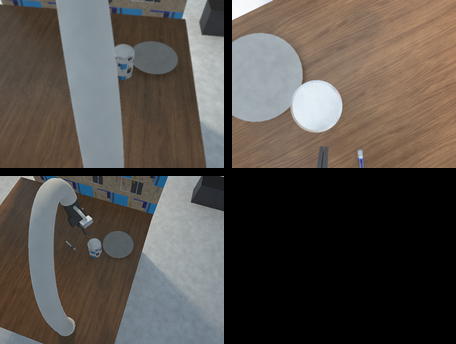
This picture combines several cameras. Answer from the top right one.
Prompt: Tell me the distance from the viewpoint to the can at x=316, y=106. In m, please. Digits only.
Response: 0.215

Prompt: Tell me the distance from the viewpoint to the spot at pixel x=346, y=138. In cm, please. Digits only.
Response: 31.9

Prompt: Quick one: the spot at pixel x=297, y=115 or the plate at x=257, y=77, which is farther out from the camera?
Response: plate at x=257, y=77

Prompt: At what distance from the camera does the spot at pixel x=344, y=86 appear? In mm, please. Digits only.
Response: 331

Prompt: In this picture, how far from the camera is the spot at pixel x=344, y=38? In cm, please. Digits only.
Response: 34.2

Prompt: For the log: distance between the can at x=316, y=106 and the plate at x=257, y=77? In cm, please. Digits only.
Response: 18.4

